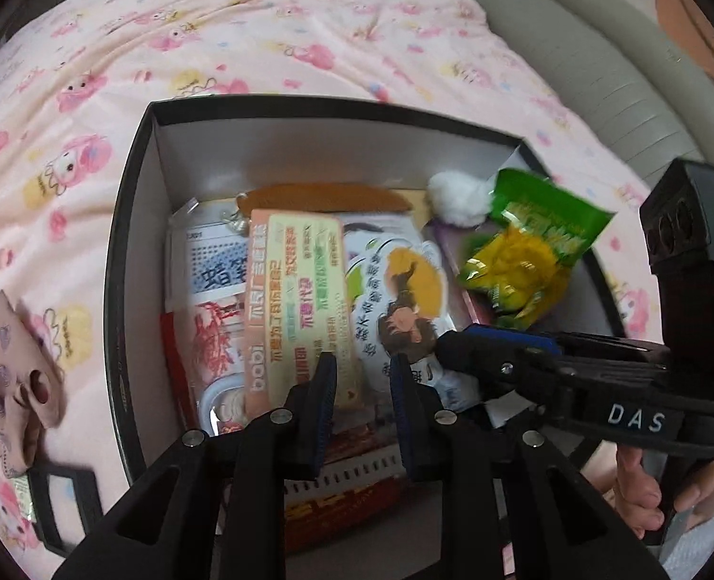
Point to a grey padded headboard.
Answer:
[623, 87]

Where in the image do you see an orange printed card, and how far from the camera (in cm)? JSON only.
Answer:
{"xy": [296, 301], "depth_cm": 14.2}

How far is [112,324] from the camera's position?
0.07 m

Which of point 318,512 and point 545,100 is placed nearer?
point 318,512

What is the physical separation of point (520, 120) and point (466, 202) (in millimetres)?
276

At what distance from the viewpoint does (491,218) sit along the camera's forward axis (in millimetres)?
216

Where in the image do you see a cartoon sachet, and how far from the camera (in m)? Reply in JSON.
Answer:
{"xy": [400, 291], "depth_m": 0.165}

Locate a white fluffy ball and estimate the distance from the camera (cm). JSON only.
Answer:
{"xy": [457, 199], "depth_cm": 19.8}

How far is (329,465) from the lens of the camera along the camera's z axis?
11.7 cm

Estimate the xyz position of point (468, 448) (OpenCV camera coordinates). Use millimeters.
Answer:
(29, 41, 63)

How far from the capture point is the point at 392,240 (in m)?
0.19

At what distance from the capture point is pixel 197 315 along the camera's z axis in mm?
134

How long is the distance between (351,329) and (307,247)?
50 mm

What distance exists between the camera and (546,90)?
0.40 meters

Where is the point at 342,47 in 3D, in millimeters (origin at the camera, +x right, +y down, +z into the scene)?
(-21, -345, 309)

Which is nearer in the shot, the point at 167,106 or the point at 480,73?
the point at 167,106

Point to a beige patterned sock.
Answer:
(15, 372)

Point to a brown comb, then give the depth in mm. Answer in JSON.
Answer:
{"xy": [324, 199], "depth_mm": 187}

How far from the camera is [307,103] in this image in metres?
0.14

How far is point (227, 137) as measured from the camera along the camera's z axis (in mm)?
138

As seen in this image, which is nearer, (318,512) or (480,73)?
(318,512)

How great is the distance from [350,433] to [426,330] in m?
0.07
